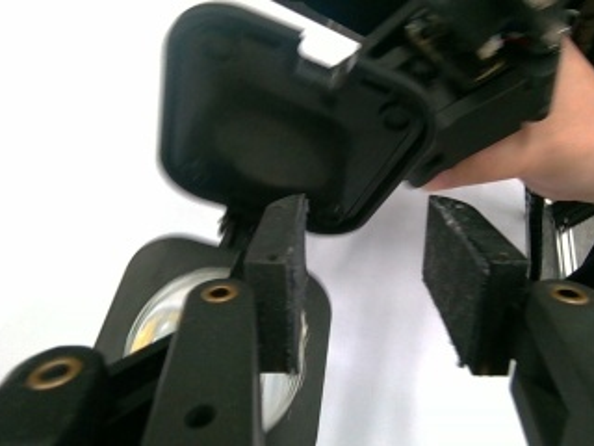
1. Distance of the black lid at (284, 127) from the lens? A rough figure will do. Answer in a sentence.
It's about 0.12 m away.
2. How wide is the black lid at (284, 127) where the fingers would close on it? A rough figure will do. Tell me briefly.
Approximately 0.07 m.
